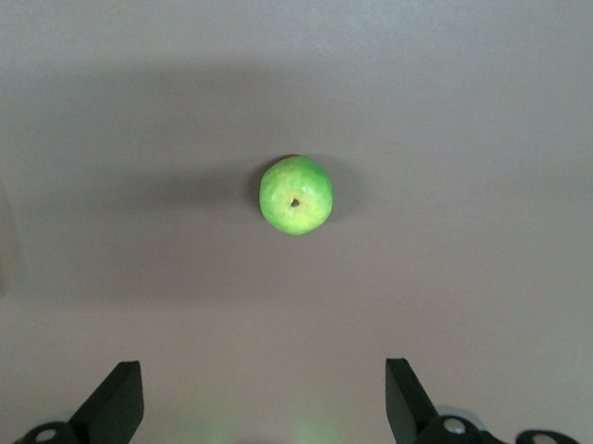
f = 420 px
depth separation pixel (551, 142) to pixel (226, 362) ... 130 mm.
camera-to-apple at (294, 195) distance ... 407 mm.
greater camera distance (pixel (60, 107), pixel (483, 244)) ... Pixel (483, 244).
distance from the apple at (294, 195) to pixel (483, 244) ... 253 mm.
d(pixel (226, 362), pixel (551, 142)) ... 489 mm.
pixel (434, 155) distance to camera ... 458 mm.
line length pixel (489, 197) to pixel (213, 199) ... 319 mm.
dist pixel (60, 107) to pixel (434, 155) ... 408 mm.
